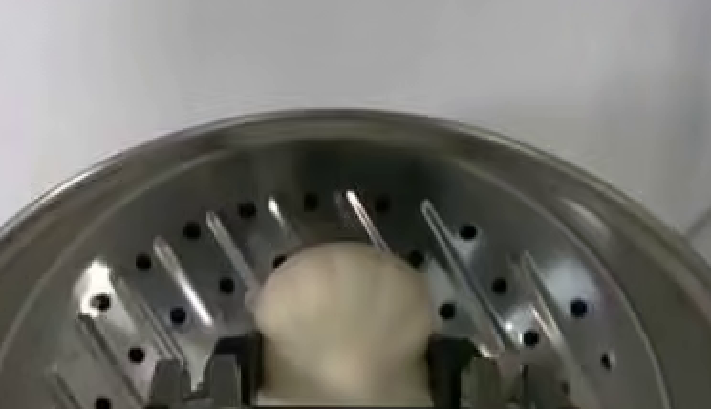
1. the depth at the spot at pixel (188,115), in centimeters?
38.6cm.
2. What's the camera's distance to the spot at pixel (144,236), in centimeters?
24.2cm.
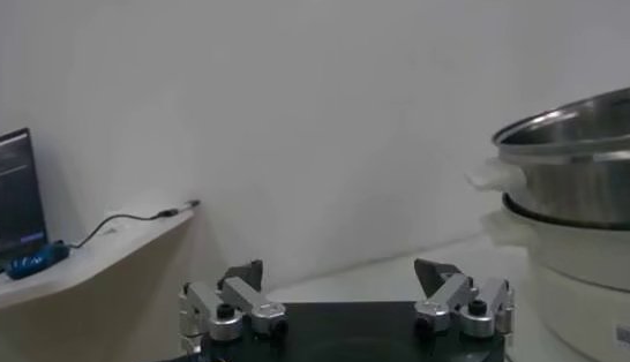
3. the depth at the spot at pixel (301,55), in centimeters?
71.2cm.
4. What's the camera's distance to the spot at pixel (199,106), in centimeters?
75.7cm.
